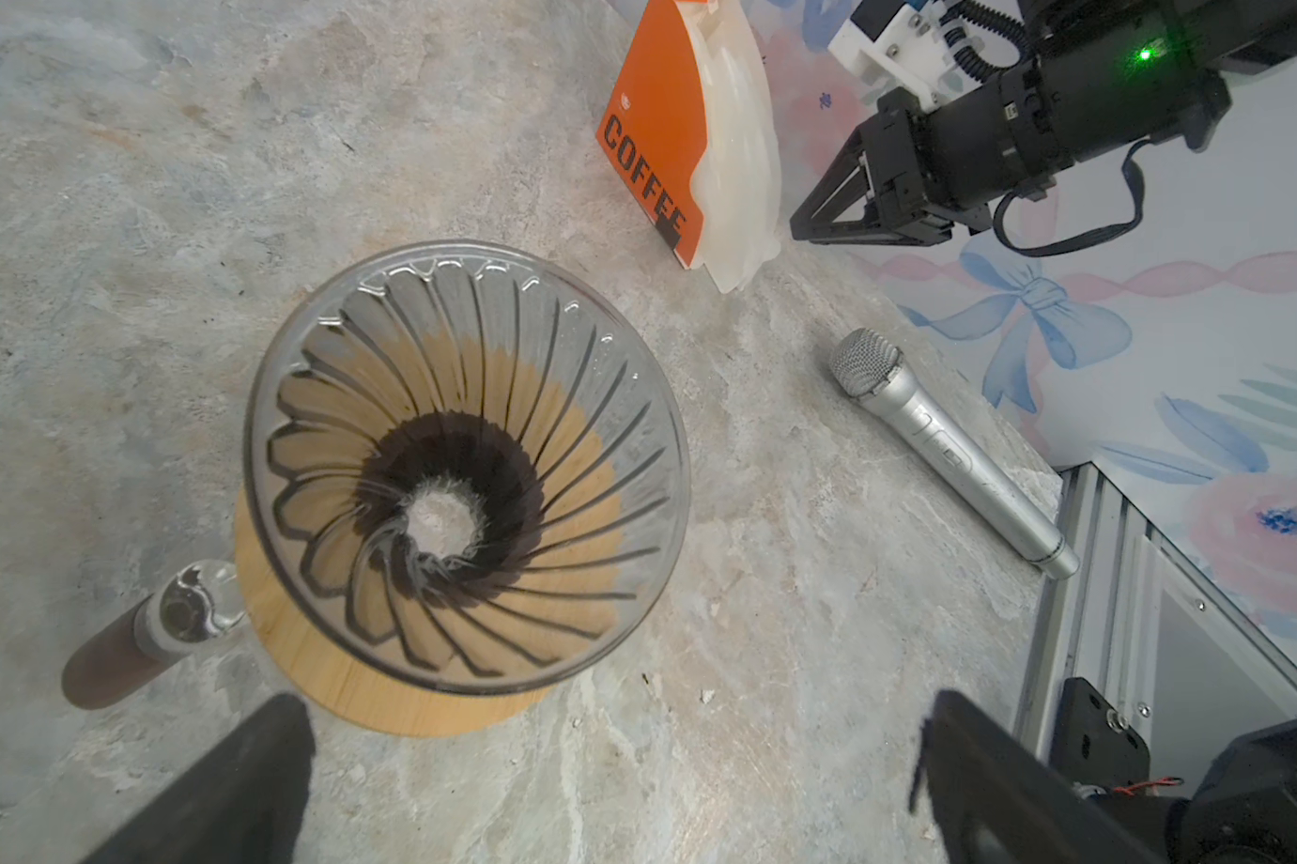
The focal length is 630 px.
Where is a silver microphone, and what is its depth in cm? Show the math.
Position in the image: (873, 375)
Opposite edges: (841, 342), (1079, 561)
Size in the image = √((1079 − 841)² + (561 − 342)²) = 323 px
Real size ≈ 23.4 cm
Depth = focal length × real size / size in the image = 630 × 23.4 / 323 = 45.6 cm
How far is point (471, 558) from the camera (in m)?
0.204
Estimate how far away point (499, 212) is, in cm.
42.3
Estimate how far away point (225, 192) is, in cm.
34.8
